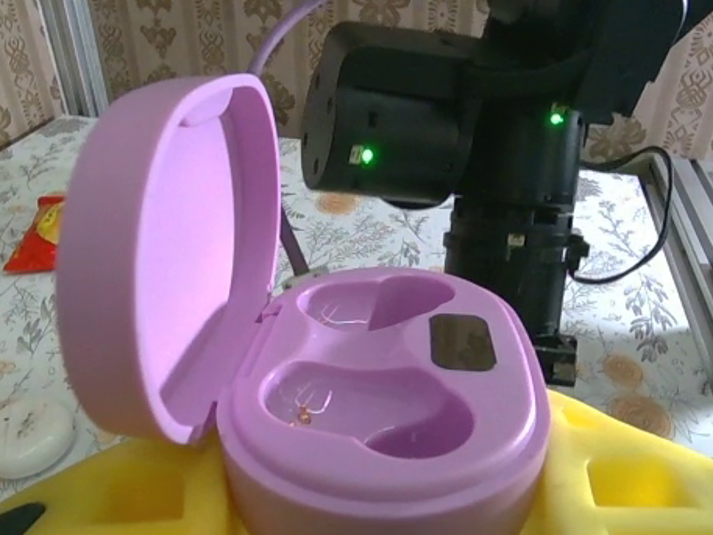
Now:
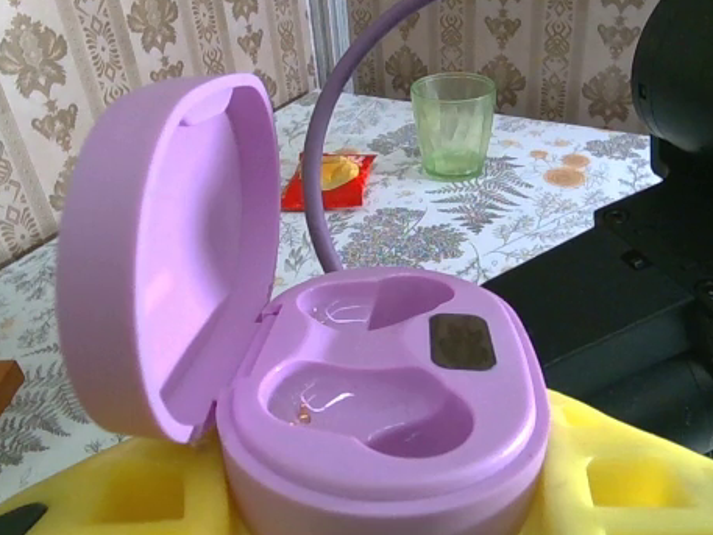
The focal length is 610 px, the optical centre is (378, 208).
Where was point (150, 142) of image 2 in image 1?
on the gripper
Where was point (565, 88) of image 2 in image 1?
hidden
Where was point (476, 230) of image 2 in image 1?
hidden
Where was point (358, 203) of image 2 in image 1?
hidden
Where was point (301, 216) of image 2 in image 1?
[41, 277]
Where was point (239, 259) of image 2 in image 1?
moved
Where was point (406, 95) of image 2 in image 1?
hidden
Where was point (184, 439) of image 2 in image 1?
on the gripper
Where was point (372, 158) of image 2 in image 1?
hidden
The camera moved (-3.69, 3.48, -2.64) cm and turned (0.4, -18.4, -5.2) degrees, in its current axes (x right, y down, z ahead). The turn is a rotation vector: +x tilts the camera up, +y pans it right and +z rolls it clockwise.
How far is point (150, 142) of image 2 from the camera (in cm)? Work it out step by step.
In image 1: it moves with the camera, so can't triangulate
Depth by eye ≈ 5.5 cm
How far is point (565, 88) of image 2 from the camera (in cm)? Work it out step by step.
In image 1: hidden, so can't triangulate
Depth by eye ≈ 76.1 cm
